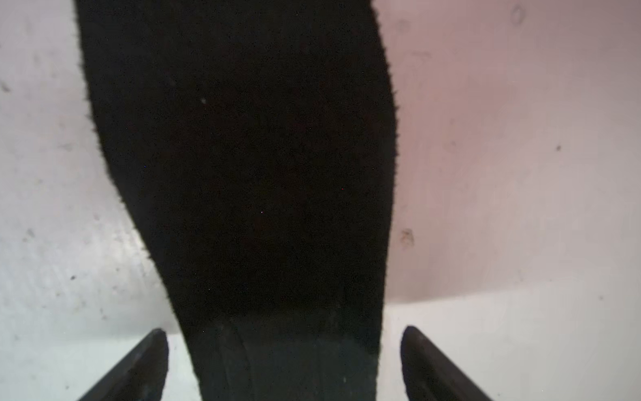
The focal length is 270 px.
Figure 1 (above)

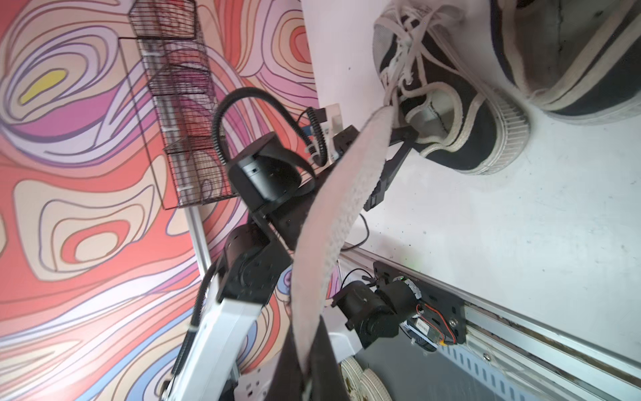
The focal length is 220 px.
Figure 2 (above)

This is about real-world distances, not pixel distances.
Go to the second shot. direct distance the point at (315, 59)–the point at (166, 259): 59.2 cm
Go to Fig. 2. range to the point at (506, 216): 26.2 cm
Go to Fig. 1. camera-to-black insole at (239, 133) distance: 7.6 cm
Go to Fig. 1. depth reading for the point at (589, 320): 14.4 cm
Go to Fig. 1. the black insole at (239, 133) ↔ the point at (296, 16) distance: 3.3 cm
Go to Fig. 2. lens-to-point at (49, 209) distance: 45.3 cm
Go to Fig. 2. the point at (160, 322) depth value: 54.2 cm
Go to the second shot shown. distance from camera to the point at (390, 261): 47.7 cm
